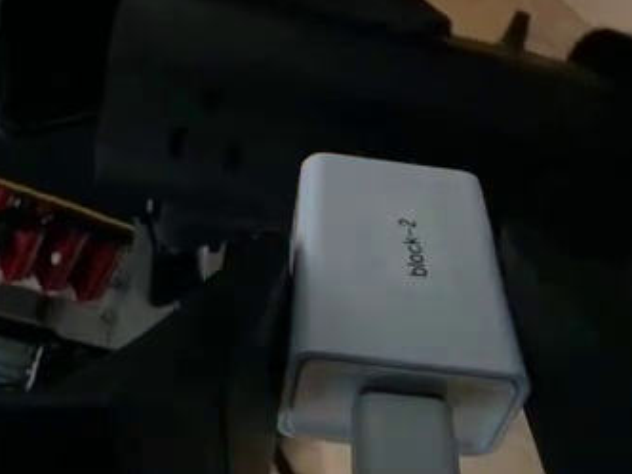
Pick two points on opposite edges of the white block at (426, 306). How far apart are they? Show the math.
Real size ≈ 3.1 cm
Endpoints: (294, 297), (509, 312)
Size in the image = √((509 - 294)² + (312 - 297)²) = 216 px
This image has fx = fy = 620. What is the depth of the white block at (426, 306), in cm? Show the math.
Distance from the camera = focal length × real size / size in the image = 620 × 3.1 / 216 = 8.9 cm
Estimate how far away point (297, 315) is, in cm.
8.6
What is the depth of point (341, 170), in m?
0.11
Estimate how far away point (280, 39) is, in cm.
14.9
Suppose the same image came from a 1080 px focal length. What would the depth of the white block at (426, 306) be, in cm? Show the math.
Distance from the camera = focal length × real size / size in the image = 1080 × 3.1 / 216 = 15.5 cm
